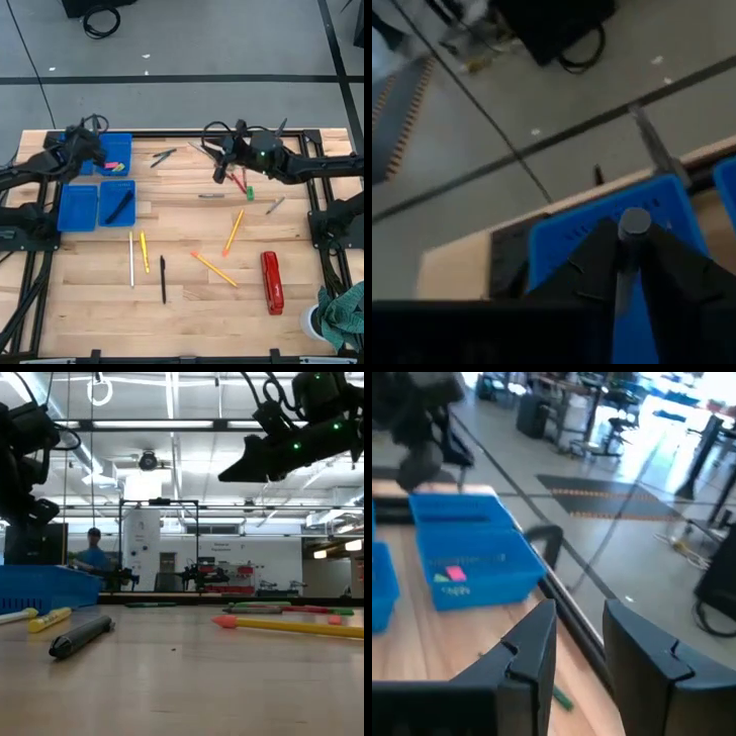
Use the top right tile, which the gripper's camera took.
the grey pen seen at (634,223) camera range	9.0 centimetres
